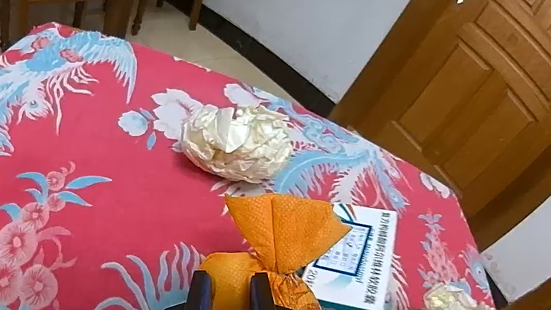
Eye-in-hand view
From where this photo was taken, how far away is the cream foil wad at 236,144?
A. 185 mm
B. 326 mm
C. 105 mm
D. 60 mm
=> A
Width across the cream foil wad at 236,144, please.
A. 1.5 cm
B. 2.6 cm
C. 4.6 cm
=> C
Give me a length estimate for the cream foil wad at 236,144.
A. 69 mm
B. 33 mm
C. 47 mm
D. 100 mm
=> A
